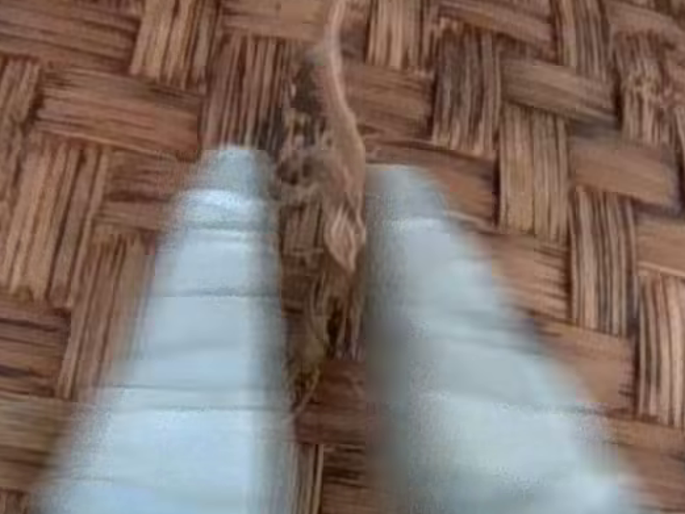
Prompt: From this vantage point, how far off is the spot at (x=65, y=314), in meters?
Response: That's 0.126 m.

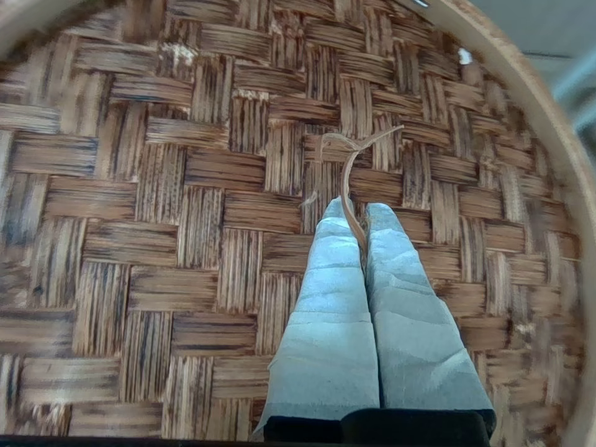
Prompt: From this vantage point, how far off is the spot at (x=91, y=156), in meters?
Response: That's 0.150 m.

